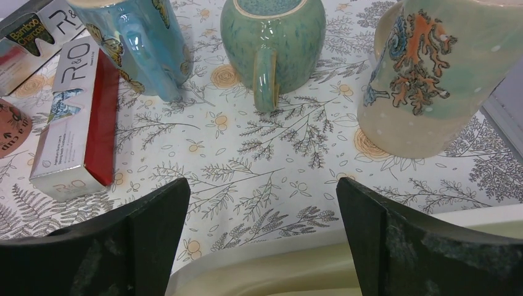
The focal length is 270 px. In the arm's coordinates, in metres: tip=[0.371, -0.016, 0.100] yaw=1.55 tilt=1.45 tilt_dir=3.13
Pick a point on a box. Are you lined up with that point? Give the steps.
Box: at (71, 172)
Where the gripper would land, going straight down: (274, 230)
Error right in the picture ~ -0.169 m
Error up in the picture ~ 0.041 m
Picture right, in the arm's axes = (cos(yaw), sin(yaw)) = (cos(1.55), sin(1.55)) = (0.021, 1.000)
Picture up, in the arm's axes = (-sin(yaw), cos(yaw)) = (-1.000, 0.021)
Move = error right * picture right + error up * picture up = -0.169 * (0.021, 1.000) + 0.041 * (-1.000, 0.021) = (-0.045, -0.168) m
Goal = tip + move = (0.371, -0.016) + (-0.045, -0.168) = (0.326, -0.184) m
Distance to move = sqrt((-0.045)**2 + (-0.168)**2) = 0.174 m
Lined up (within 0.02 m)? 0.174 >= 0.02, so no
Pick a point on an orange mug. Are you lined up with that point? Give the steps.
Orange mug: at (15, 121)
Where the gripper would land, going straight down: (274, 230)
Error right in the picture ~ -0.280 m
Error up in the picture ~ 0.119 m
Picture right, in the arm's axes = (cos(yaw), sin(yaw)) = (cos(1.55), sin(1.55)) = (0.021, 1.000)
Picture up, in the arm's axes = (-sin(yaw), cos(yaw)) = (-1.000, 0.021)
Move = error right * picture right + error up * picture up = -0.280 * (0.021, 1.000) + 0.119 * (-1.000, 0.021) = (-0.125, -0.278) m
Goal = tip + move = (0.371, -0.016) + (-0.125, -0.278) = (0.246, -0.294) m
Distance to move = sqrt((-0.125)**2 + (-0.278)**2) = 0.305 m
Lined up (within 0.02 m)? 0.305 >= 0.02, so no
